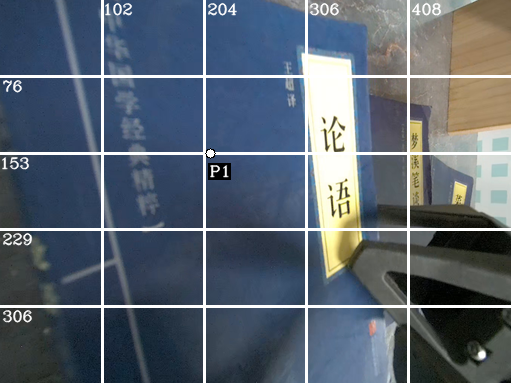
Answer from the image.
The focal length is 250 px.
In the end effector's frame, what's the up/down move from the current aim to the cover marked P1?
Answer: up by 6.2 centimeters
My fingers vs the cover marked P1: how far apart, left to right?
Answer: left by 2.3 centimeters
